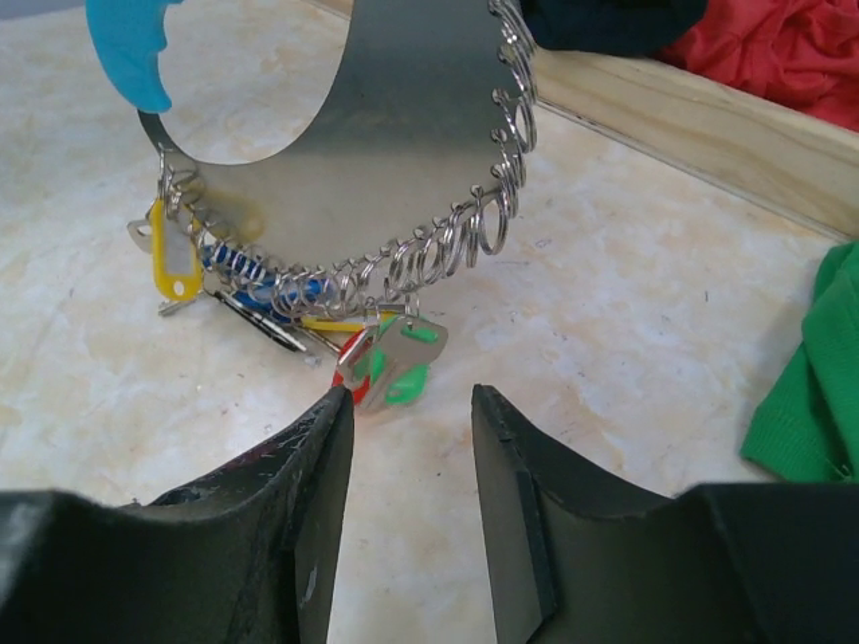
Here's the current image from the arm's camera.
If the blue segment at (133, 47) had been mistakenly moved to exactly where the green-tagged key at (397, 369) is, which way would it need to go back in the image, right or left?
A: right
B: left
B
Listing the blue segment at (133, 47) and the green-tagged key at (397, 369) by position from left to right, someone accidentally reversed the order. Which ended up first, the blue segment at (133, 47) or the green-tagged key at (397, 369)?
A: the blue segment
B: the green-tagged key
B
